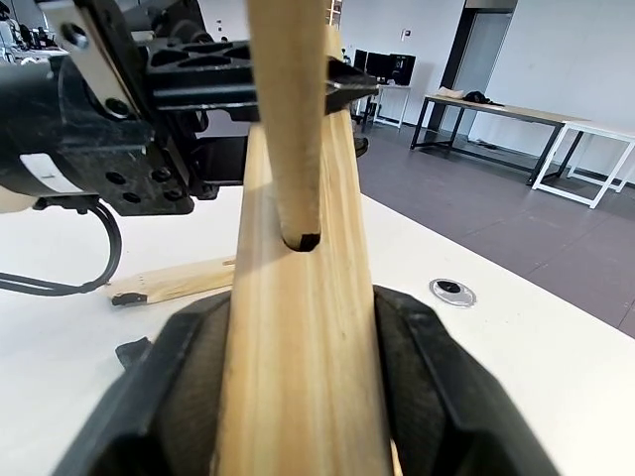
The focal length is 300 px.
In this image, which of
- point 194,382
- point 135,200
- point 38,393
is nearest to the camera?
point 194,382

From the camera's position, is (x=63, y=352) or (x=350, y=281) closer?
(x=350, y=281)

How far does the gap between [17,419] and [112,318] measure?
0.348 feet

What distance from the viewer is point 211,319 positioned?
0.076 metres

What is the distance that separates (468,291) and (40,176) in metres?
0.418

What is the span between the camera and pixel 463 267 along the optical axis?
1.416 feet

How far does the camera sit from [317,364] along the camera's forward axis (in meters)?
0.078

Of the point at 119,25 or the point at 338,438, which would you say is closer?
the point at 338,438

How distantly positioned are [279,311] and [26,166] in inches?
5.22

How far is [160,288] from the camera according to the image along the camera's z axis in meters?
0.341

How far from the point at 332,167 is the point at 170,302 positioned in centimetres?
28.4

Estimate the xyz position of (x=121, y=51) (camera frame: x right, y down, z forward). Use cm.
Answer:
(-6.5, -7.0, 10.1)

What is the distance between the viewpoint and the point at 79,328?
0.290 m

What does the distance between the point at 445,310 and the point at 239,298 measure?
0.327m

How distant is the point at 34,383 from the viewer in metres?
0.243

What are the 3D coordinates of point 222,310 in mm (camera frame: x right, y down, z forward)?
(-25, 14, 82)

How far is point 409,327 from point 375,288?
25mm

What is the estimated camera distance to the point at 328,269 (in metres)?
0.091

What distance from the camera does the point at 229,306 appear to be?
0.284 feet

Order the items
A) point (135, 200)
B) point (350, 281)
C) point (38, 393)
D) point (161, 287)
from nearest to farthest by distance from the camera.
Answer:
point (350, 281) < point (135, 200) < point (38, 393) < point (161, 287)

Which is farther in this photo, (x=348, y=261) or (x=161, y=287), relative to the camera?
(x=161, y=287)

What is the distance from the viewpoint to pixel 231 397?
0.248ft

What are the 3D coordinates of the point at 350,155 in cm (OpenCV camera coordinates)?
(1.4, -4.0, 11.7)
